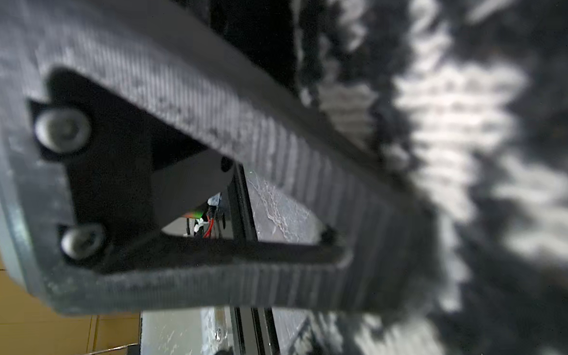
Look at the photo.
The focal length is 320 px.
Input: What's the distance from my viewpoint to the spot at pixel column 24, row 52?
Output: Approximately 4.7 centimeters
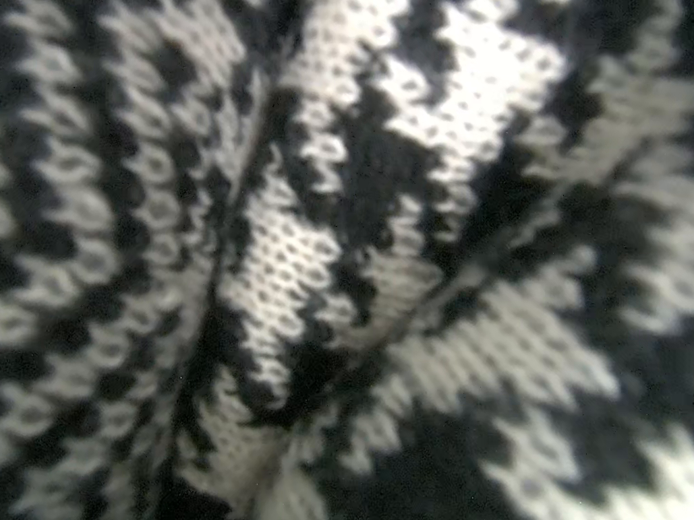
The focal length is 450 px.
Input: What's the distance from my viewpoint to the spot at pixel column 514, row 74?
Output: Approximately 5.1 centimeters
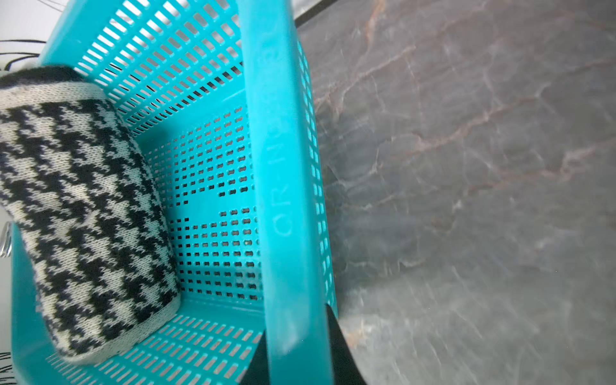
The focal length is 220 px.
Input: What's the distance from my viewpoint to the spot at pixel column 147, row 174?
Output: Approximately 19.8 centimeters
